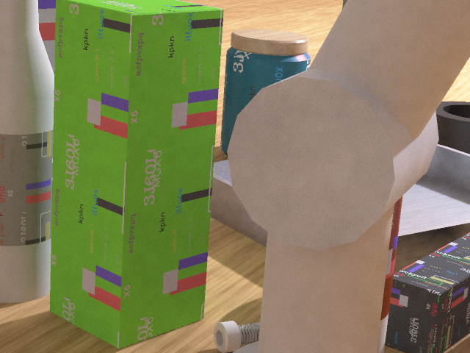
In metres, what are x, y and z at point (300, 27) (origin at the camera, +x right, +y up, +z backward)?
(0.132, 0.298, -2.055)

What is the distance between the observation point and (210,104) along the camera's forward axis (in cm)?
63.1

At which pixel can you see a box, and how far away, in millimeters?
(133,164), 596 millimeters

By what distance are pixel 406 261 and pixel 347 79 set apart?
0.337 meters

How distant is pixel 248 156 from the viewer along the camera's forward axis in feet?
1.543

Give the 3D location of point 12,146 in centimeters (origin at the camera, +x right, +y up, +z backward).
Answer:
(-14.1, 1.9, -65.0)

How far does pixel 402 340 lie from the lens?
0.647 m

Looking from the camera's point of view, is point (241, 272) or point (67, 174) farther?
point (241, 272)

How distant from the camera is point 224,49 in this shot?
172.9 centimetres

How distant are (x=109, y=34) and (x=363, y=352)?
9.01 inches

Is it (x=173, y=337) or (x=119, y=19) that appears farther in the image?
(x=173, y=337)

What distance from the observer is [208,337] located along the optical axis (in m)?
0.650

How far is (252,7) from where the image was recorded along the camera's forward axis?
2.314m

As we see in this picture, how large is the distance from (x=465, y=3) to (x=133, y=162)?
0.233m

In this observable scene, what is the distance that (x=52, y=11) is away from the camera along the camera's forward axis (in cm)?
73.1

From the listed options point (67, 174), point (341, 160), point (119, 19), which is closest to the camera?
point (341, 160)

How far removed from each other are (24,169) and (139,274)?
4.18 inches

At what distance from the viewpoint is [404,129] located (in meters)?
0.463
